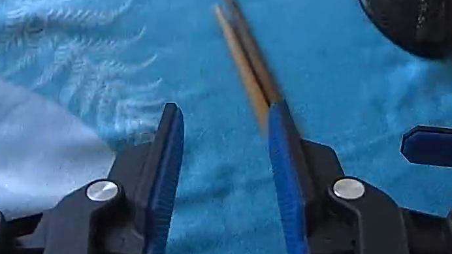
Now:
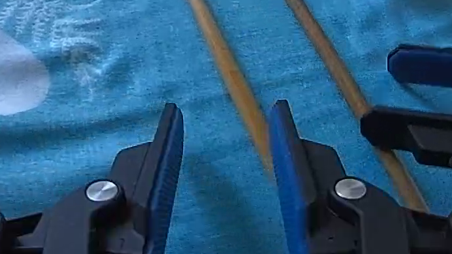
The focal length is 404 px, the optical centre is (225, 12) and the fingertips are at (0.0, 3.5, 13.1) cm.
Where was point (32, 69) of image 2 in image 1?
[99, 151]
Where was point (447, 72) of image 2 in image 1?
out of view
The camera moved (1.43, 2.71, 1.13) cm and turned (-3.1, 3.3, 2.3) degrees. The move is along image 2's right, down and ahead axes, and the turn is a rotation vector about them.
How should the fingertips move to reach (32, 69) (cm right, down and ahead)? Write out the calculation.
Same point in image 1: (99, 151)
Lens distortion: too large to triangulate
Depth by eye ≈ 13.3 cm
Right of the camera ≈ -6.9 cm
Down from the camera ≈ 2.1 cm
From the fingertips = (right, down, depth) - fingertips = (-6.9, 2.1, 13.3) - (0.0, 3.5, 13.1) = (-6.9, -1.4, 0.2) cm
If I closed now, would that point be between the fingertips? no
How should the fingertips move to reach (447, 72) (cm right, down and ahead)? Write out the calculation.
Same point in image 1: out of view, so can't triangulate
Depth by eye ≈ 15.5 cm
Right of the camera ≈ 9.6 cm
Down from the camera ≈ 2.6 cm
From the fingertips = (right, down, depth) - fingertips = (9.6, 2.6, 15.5) - (0.0, 3.5, 13.1) = (9.6, -0.9, 2.4) cm
If I closed now, would that point be between the fingertips? no
